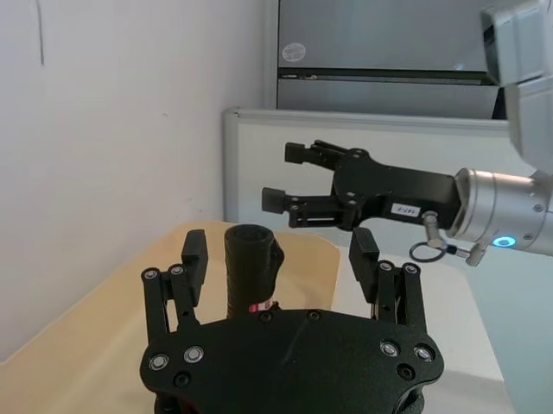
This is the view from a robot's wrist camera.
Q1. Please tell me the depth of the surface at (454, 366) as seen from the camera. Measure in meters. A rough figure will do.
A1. 0.47

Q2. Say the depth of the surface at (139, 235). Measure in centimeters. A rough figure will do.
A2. 55

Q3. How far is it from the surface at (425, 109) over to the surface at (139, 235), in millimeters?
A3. 1065

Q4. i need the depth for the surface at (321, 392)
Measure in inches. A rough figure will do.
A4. 4

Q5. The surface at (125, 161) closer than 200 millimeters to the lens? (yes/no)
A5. no

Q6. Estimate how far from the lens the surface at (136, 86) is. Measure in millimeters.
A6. 500

